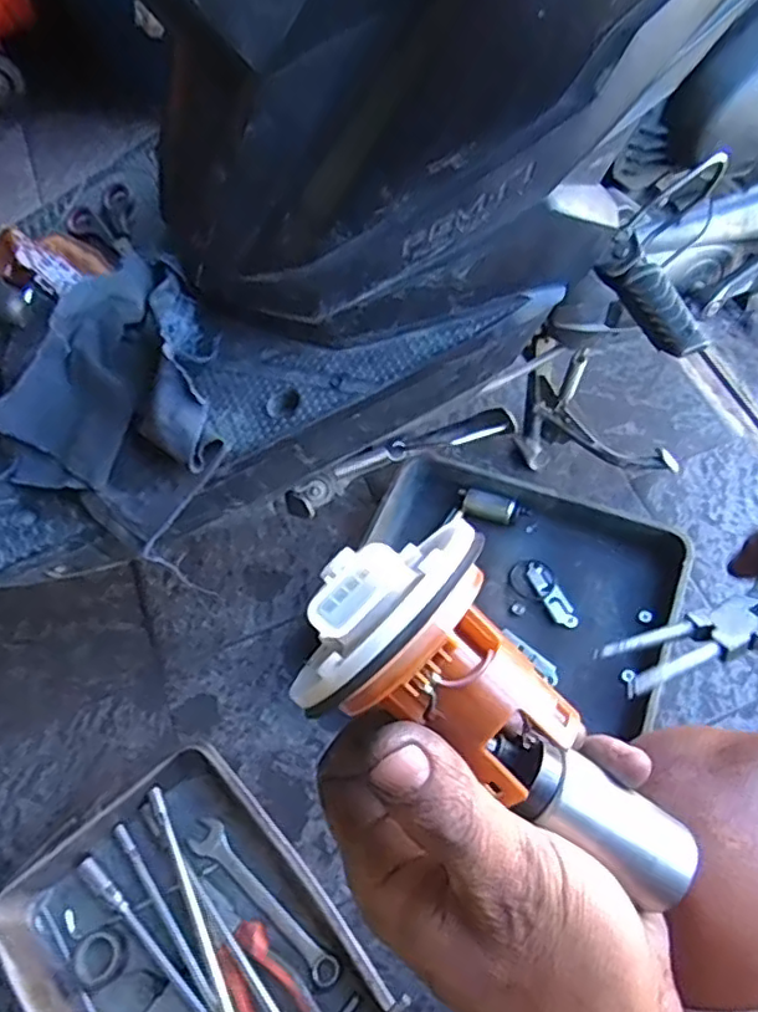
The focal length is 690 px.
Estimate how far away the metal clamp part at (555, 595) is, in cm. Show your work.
Opposite edges: (528, 561), (572, 630)
Actual span ~ 9.4 cm
Span in pixels = sqrt((572 - 528)**2 + (630 - 561)**2) = 82 px
Depth = focal length * actual span / span in pixels = 690 * 9.4 / 82 = 79.1 cm
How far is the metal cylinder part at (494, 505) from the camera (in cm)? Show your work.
Opposite edges: (461, 500), (520, 515)
Actual span ~ 7.4 cm
Span in pixels = sqrt((520 - 461)**2 + (515 - 500)**2) = 61 px
Depth = focal length * actual span / span in pixels = 690 * 7.4 / 61 = 83.7 cm
